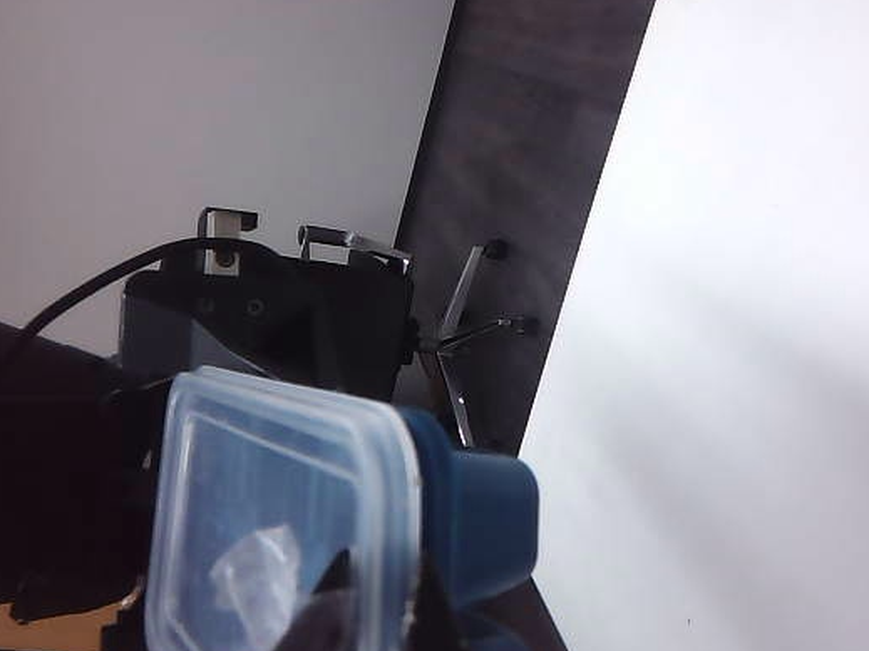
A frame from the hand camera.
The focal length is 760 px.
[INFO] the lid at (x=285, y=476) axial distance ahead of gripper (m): 0.030
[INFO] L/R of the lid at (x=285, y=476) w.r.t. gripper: left
